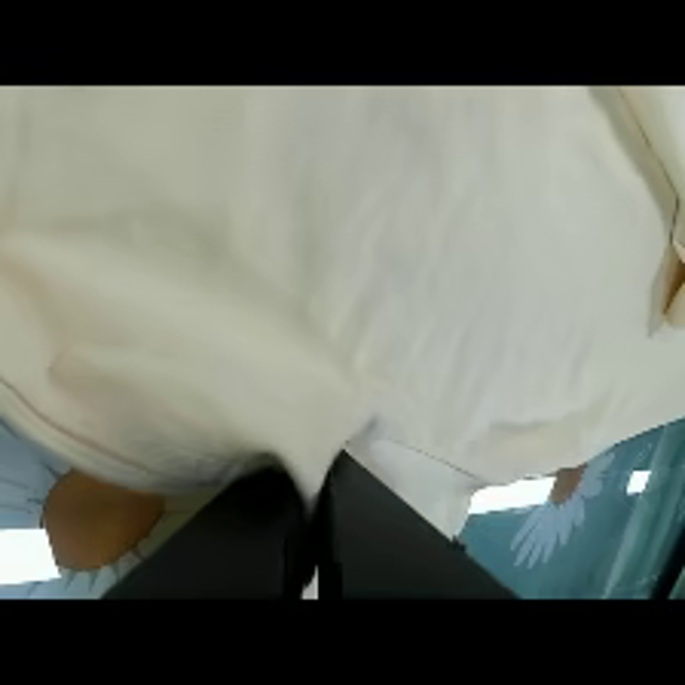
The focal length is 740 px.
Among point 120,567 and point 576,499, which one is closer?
point 120,567

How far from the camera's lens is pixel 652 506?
0.564 m

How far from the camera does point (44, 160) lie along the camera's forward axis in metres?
0.159

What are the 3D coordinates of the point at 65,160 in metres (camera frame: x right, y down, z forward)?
(-0.056, -0.043, 0.161)

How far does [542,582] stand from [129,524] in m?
0.330

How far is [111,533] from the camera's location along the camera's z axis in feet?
0.666

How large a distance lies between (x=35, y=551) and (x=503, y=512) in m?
0.260

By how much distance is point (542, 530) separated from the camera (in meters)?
0.429

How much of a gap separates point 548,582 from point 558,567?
1.1cm

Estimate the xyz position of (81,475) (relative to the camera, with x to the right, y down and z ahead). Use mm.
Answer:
(-61, 31, 188)

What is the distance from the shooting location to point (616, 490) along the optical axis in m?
0.497

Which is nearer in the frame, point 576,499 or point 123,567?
point 123,567

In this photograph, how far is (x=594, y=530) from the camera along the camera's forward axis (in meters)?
0.493

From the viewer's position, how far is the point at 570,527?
45.9cm

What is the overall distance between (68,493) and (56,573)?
2.4cm

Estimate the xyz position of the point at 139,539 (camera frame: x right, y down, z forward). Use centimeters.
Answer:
(-5.2, 5.3, 21.0)

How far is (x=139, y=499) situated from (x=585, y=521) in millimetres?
356

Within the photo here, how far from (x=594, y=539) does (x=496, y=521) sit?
0.512ft

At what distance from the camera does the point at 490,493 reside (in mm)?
365

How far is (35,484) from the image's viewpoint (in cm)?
18.1
